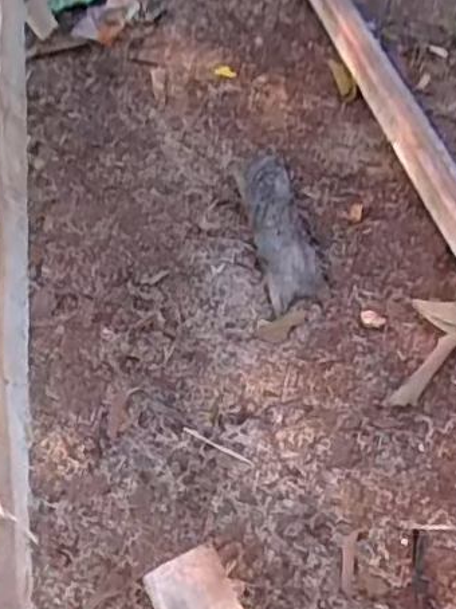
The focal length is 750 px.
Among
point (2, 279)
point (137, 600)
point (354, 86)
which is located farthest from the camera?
point (354, 86)

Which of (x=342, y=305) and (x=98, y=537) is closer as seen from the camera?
(x=98, y=537)

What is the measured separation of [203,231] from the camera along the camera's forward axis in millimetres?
795

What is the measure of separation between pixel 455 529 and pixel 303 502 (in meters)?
0.119

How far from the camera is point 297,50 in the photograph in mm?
984

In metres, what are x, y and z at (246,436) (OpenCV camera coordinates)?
(0.016, 0.114, 0.642)

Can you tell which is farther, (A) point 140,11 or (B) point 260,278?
(A) point 140,11

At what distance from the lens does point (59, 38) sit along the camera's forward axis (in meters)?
1.009

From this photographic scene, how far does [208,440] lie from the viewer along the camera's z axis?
0.637m

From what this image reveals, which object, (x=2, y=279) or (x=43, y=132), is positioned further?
(x=43, y=132)

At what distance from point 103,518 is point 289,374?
0.209m

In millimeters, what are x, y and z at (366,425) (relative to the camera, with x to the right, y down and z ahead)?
(119, 104, 643)

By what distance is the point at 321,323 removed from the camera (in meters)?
0.715

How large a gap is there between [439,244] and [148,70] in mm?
443

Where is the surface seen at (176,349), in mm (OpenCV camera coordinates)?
(-48, 42, 699)

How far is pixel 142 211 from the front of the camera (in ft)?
2.662

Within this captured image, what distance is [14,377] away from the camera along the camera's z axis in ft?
1.798

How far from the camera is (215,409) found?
2.156 ft

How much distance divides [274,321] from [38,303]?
0.232m

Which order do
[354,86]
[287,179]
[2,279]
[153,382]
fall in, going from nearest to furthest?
[2,279] → [153,382] → [287,179] → [354,86]

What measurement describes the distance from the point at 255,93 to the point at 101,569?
60.1 centimetres

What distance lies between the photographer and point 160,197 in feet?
2.717

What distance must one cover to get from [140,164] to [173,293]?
0.199m
